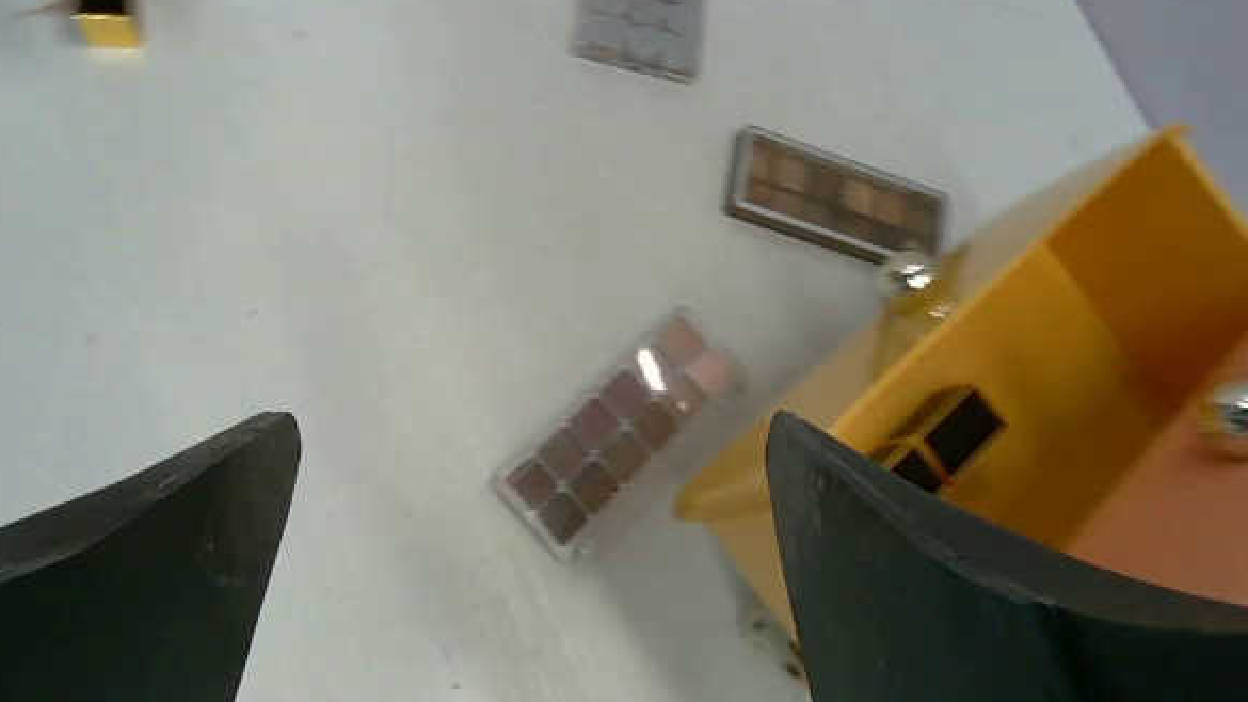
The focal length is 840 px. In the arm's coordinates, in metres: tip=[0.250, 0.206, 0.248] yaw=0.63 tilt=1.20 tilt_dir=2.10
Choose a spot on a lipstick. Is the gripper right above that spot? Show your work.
Lipstick: pixel (944, 436)
Going straight down, the gripper lands at: (410, 532)
Gap right in the image ≈ 0.179 m
Gap up in the image ≈ 0.029 m
Image right, in the arm's axes = (cos(yaw), sin(yaw)) = (cos(0.63), sin(0.63)) = (0.808, 0.589)
Image up, in the arm's axes = (-sin(yaw), cos(yaw)) = (-0.589, 0.808)
Move = gap right × image right + gap up × image up = 0.179 × (0.808, 0.589) + 0.029 × (-0.589, 0.808) = (0.128, 0.129) m
Goal = tip + move = (0.250, 0.206) + (0.128, 0.129) = (0.378, 0.335) m
Distance to move = √(0.128² + 0.129²) = 0.182 m
Lined up (within 0.02 m)? 0.182 ≥ 0.02, so no
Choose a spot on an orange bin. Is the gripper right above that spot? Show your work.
Orange bin: pixel (1078, 310)
Going straight down, the gripper lands at: (410, 532)
Gap right in the image ≈ 0.270 m
Gap up in the image ≈ 0.093 m
Image right, in the arm's axes = (cos(yaw), sin(yaw)) = (cos(0.63), sin(0.63)) = (0.808, 0.589)
Image up, in the arm's axes = (-sin(yaw), cos(yaw)) = (-0.589, 0.808)
Move = gap right × image right + gap up × image up = 0.270 × (0.808, 0.589) + 0.093 × (-0.589, 0.808) = (0.163, 0.234) m
Goal = tip + move = (0.250, 0.206) + (0.163, 0.234) = (0.413, 0.440) m
Distance to move = √(0.163² + 0.234²) = 0.285 m
Lined up (within 0.02 m)? 0.285 ≥ 0.02, so no
